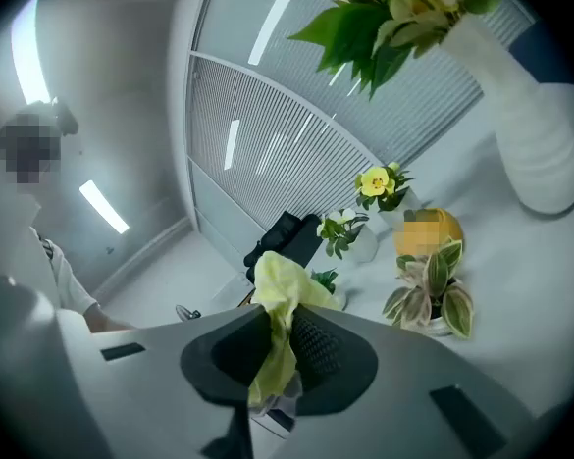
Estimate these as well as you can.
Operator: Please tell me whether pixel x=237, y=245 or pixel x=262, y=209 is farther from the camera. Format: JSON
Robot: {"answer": "pixel x=237, y=245"}
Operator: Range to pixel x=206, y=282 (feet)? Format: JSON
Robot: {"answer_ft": 9}
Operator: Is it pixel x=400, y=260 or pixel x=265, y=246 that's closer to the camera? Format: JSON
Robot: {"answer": "pixel x=400, y=260"}
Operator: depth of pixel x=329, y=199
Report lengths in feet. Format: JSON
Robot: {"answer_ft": 3}
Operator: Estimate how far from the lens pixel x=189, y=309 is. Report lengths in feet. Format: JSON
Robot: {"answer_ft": 8}
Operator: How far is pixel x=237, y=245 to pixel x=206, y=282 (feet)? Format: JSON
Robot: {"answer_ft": 5}
